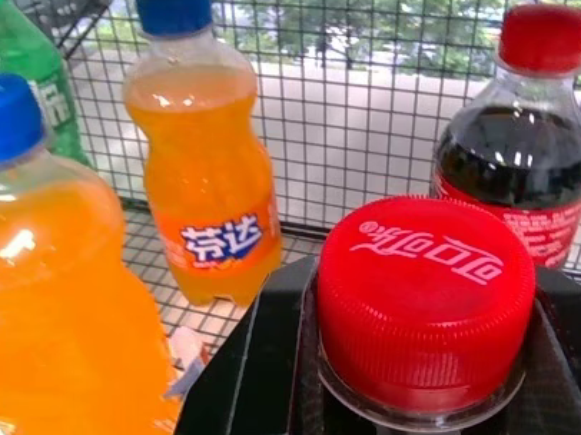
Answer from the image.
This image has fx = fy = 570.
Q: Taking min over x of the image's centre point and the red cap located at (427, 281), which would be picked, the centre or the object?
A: the centre
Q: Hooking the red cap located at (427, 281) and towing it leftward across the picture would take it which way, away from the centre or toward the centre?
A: toward the centre
